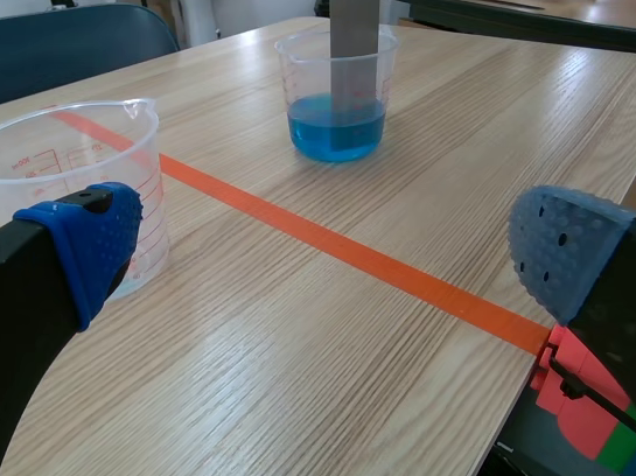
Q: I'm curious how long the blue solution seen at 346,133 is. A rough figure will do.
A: 8 centimeters
